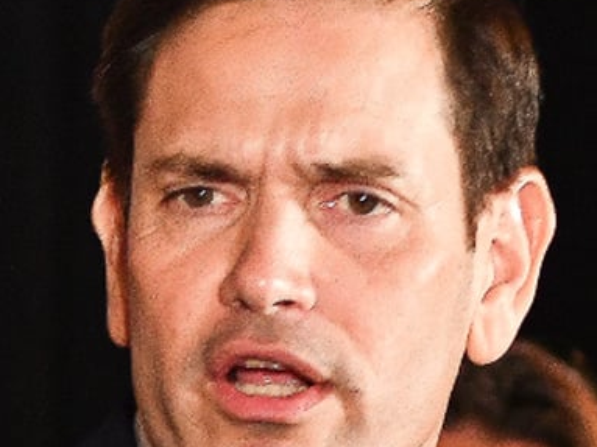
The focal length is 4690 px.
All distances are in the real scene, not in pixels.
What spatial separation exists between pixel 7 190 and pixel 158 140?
5.69 ft

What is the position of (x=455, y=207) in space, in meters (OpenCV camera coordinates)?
(0.18, -0.02, 5.28)

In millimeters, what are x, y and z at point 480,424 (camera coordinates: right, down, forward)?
(304, 335, 7802)

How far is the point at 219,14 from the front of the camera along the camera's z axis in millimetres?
5178

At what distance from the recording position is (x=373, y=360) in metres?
4.97

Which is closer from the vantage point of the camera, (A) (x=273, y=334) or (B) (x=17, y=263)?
(A) (x=273, y=334)

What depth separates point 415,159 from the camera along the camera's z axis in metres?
5.15

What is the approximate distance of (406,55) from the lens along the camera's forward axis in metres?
5.20

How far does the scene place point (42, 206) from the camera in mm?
6926

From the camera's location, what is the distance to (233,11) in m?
5.16

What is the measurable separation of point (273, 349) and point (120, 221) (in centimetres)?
58

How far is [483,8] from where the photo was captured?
216 inches

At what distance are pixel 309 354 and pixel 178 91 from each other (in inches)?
17.0

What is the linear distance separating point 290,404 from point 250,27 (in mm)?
466

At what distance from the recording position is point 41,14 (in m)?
6.94

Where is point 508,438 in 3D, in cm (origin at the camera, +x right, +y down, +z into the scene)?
(35, 36, 778)

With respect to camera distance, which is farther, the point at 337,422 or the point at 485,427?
the point at 485,427

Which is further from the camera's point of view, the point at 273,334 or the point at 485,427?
the point at 485,427

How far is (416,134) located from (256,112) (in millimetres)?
246

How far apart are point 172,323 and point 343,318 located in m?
0.18

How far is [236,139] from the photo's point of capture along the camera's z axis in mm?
4984
